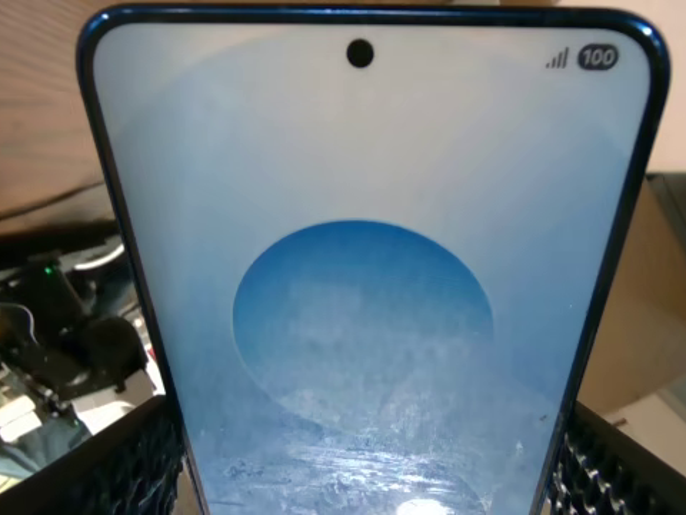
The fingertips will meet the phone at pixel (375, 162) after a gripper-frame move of 2 millimeters to the right, 55 millimeters up and 5 millimeters back.
